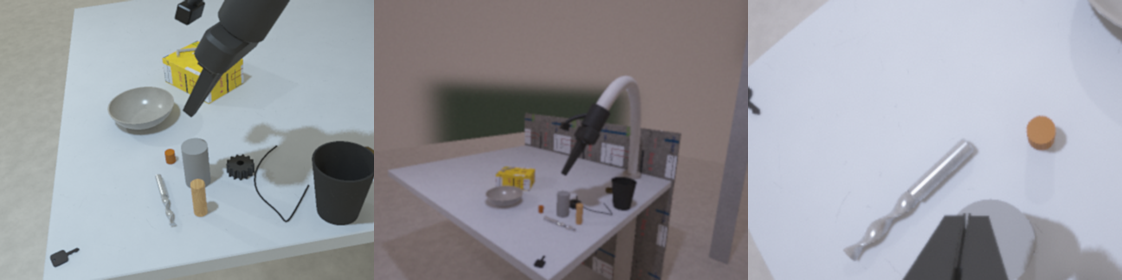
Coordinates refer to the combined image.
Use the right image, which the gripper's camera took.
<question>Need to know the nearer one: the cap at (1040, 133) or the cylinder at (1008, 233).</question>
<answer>The cylinder</answer>
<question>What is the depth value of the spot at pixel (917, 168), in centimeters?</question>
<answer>29.7 centimeters</answer>
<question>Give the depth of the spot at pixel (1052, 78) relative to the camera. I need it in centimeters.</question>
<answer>28.7 centimeters</answer>
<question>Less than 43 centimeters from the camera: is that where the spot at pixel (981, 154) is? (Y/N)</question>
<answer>Y</answer>
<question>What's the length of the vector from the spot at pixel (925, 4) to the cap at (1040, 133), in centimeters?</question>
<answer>14.6 centimeters</answer>
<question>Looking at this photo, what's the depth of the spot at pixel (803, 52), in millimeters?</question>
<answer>345 millimeters</answer>
